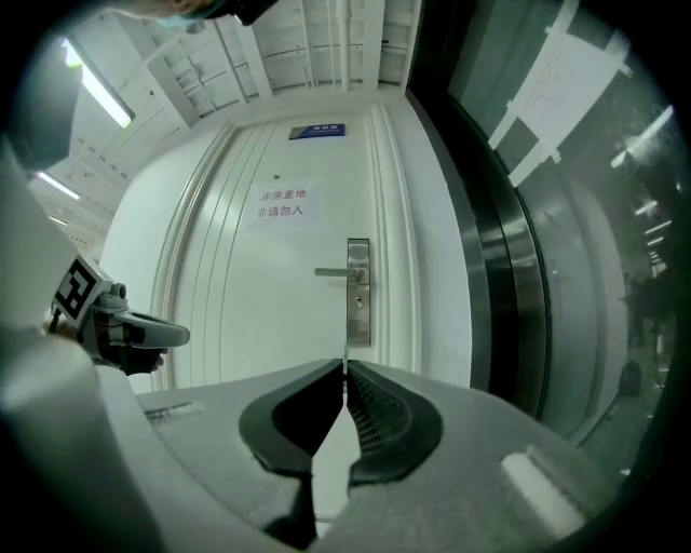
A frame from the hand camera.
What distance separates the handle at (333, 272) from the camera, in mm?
approx. 436 mm
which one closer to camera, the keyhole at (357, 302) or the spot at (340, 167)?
the keyhole at (357, 302)
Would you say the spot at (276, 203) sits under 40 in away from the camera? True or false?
true
